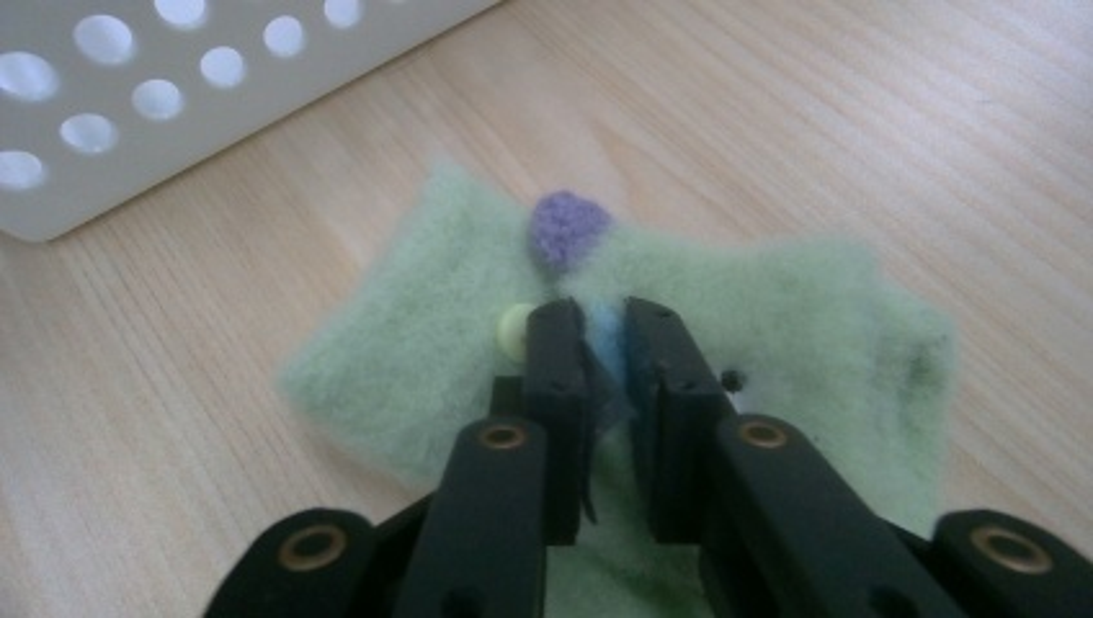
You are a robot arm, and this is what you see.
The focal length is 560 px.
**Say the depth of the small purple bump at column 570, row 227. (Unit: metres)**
Approximately 0.105m

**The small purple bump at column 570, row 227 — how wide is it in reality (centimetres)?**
Approximately 1.4cm

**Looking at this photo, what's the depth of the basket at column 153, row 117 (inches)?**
Approximately 4.7in

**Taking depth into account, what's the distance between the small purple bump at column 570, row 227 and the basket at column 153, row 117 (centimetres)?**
Approximately 9.4cm

